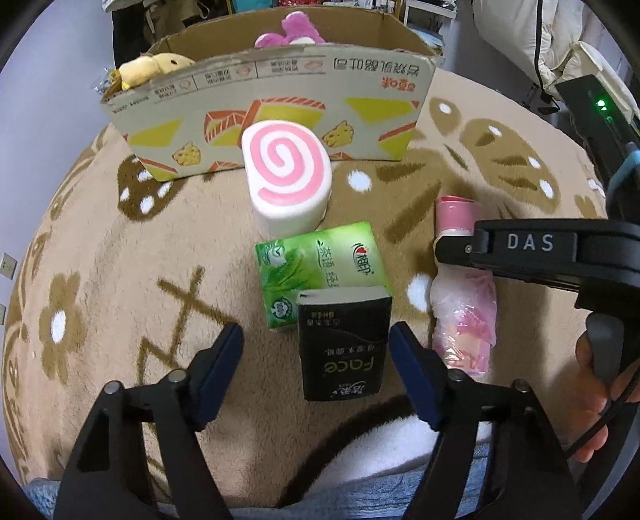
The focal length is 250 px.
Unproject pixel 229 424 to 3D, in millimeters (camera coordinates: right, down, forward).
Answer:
(-57, 106, 127)

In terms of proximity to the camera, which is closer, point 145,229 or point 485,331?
point 485,331

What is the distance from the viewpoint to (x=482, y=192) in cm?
19.3

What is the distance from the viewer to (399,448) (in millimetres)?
122

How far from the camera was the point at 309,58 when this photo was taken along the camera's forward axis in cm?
10.8

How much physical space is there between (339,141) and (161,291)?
0.600ft

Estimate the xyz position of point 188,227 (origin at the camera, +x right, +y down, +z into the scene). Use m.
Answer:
(-0.106, -0.028, 0.183)

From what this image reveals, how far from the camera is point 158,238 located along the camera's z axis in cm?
18.0

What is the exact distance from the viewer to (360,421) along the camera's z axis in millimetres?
131

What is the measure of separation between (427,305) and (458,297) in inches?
1.02

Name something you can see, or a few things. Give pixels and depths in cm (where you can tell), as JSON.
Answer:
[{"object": "green tissue pack", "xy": [324, 268], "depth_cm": 14.0}, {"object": "cardboard box", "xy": [272, 100], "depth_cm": 13.7}, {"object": "pink plush", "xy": [291, 34]}, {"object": "swirl cushion", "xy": [286, 178], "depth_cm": 13.6}, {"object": "black tissue pack", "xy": [342, 343], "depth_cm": 11.4}, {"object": "yellow plush", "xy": [154, 67]}]

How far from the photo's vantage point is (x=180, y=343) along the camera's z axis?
0.15m

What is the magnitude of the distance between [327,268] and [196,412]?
100 mm

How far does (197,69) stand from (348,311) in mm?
164

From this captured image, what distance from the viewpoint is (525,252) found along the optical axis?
0.07m

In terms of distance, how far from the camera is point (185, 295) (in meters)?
0.16

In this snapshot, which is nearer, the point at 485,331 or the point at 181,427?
the point at 181,427

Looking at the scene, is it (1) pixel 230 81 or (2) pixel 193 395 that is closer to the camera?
(2) pixel 193 395
